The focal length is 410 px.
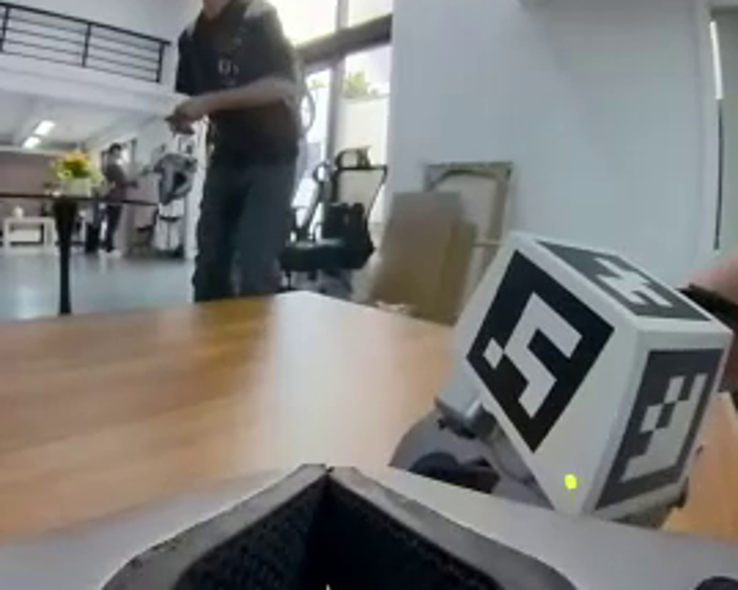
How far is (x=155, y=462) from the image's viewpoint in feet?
1.04

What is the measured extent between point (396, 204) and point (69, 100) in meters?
4.88

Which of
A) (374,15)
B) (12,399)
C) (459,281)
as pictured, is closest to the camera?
(12,399)

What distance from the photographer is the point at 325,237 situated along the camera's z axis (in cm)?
277.8

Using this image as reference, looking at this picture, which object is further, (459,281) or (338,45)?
(338,45)

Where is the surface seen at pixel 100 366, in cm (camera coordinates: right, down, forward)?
(-36.0, 10.2, 49.0)

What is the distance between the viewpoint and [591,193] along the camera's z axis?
258.7 centimetres

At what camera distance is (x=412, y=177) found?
333.2 centimetres

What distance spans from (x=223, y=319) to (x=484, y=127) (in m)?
2.77

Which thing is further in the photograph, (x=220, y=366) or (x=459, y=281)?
(x=459, y=281)

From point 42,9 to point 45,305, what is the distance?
15.056 ft

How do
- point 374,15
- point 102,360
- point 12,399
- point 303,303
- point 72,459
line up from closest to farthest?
point 72,459, point 12,399, point 102,360, point 303,303, point 374,15

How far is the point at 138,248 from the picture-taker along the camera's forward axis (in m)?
5.34

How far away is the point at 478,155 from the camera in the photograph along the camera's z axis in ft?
9.84

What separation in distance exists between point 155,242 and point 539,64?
501.8 cm

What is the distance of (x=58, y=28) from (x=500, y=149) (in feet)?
19.27

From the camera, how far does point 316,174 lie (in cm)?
320.3

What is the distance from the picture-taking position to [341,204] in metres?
2.73

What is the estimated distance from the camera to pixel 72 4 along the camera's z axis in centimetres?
407.6

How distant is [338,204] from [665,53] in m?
2.39

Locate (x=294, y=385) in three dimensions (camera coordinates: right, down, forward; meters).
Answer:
(-0.096, 0.120, 0.535)

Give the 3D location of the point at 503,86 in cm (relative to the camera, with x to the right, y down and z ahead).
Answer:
(101.8, -151.5, 281.1)

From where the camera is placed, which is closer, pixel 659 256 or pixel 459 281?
pixel 659 256
